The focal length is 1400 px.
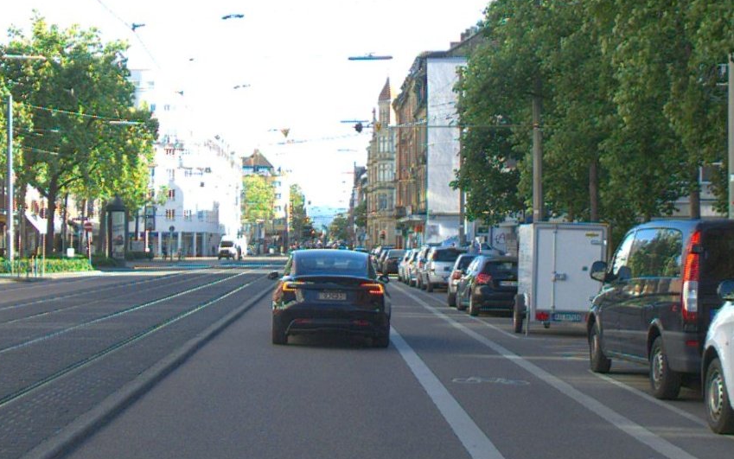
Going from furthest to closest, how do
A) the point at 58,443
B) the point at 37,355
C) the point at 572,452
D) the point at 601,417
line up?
the point at 37,355, the point at 601,417, the point at 572,452, the point at 58,443

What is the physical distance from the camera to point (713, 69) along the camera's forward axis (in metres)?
31.6

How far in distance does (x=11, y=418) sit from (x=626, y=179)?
27.2m

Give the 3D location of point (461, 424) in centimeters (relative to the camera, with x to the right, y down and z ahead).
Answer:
(84, 167, 1257)

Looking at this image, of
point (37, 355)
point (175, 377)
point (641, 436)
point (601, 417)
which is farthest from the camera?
point (37, 355)

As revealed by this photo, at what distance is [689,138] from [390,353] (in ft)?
45.3

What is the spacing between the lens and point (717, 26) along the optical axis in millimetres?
26041

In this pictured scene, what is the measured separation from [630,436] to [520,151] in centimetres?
4638

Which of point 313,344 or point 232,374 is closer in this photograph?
point 232,374

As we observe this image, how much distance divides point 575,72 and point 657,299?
27.6m

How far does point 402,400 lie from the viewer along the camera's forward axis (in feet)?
47.7

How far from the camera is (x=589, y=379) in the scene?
17628mm

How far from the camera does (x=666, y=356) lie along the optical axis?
15089 millimetres

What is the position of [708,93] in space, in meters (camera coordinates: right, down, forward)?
(7.67, -2.90, 32.06)

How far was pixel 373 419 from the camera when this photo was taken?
12.8m

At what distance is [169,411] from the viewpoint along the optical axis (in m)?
13.1

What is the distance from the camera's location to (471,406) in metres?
14.1

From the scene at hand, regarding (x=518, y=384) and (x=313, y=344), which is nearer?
(x=518, y=384)

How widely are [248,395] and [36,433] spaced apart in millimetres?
4137

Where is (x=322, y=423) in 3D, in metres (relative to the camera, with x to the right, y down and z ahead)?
(-0.40, 1.66, 12.56)

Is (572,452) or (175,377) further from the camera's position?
(175,377)

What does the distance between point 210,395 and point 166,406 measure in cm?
115

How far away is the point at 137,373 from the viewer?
16.1 metres
